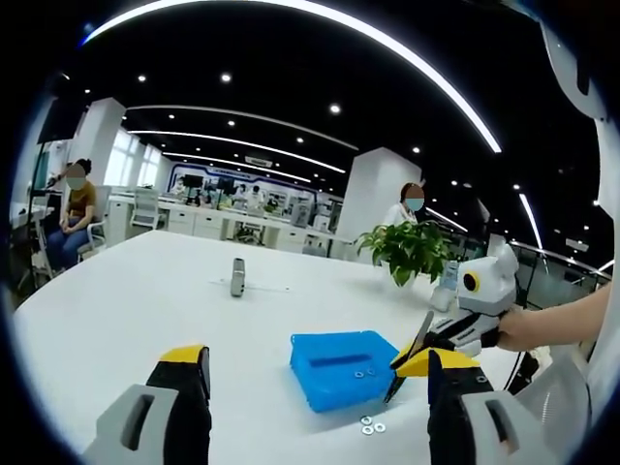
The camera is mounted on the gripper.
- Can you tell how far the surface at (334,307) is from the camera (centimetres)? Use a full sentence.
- The z-distance from the camera to the surface at (334,307) is 55.9 cm.
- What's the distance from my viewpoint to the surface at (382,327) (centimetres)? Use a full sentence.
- The surface at (382,327) is at a depth of 48.9 cm.
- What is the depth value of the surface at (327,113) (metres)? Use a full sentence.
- The surface at (327,113) has a depth from the camera of 2.692 m.
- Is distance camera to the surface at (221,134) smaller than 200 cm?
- no
